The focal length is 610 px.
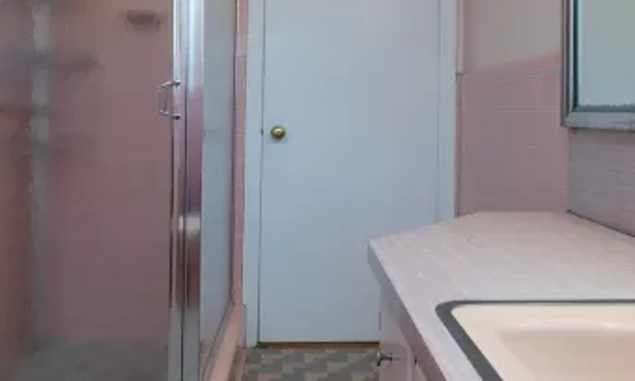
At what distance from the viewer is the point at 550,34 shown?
64.3 inches

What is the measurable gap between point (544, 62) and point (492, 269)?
93cm

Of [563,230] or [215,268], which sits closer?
[563,230]

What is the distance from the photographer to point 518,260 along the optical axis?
1.03m

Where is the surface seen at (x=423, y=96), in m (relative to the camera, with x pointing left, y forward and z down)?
(-0.44, 2.53, -0.41)

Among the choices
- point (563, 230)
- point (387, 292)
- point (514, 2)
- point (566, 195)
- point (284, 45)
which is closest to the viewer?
point (387, 292)

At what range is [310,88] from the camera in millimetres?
2509

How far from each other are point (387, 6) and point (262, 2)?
0.53 meters

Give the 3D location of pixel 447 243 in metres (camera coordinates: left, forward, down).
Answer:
(-0.24, 1.16, 0.09)

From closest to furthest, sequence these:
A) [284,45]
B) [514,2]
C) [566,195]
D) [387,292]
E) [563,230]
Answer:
[387,292]
[563,230]
[566,195]
[514,2]
[284,45]

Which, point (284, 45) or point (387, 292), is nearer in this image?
point (387, 292)

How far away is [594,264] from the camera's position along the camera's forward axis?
1.02m

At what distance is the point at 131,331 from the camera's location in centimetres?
171

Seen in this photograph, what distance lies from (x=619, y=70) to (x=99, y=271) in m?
1.39

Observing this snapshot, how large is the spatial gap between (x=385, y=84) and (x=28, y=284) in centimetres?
153

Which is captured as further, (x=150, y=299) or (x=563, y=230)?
(x=150, y=299)

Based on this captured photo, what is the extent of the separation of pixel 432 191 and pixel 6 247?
163 centimetres

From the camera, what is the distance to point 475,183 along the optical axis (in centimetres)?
240

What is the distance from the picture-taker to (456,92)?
2525 millimetres

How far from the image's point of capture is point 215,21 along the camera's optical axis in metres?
1.82

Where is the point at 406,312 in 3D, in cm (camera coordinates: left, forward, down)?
(-11, 81, 15)

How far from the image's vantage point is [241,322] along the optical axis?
8.45 ft
